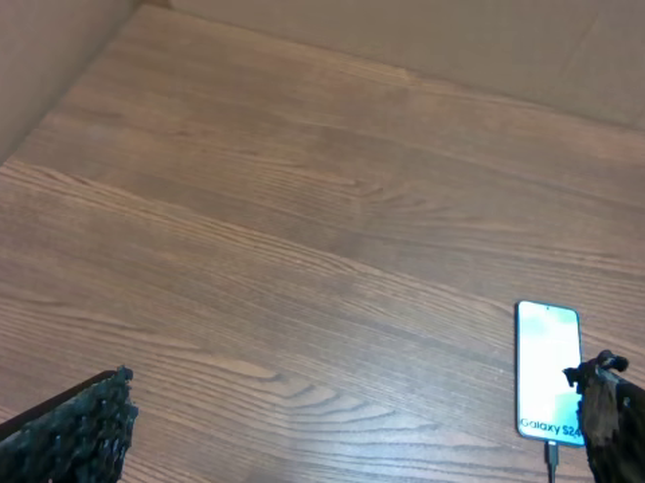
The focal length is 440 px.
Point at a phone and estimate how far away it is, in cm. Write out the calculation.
Pixel: (547, 322)
Endpoints: (550, 305), (550, 440)
Size in pixels = 440 - 305 = 135 px
Physical size ≈ 15.7 cm
Depth = focal length * physical size / size in pixels = 440 * 15.7 / 135 = 51.2 cm
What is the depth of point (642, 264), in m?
0.585
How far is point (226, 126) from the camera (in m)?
0.649
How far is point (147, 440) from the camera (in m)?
0.447
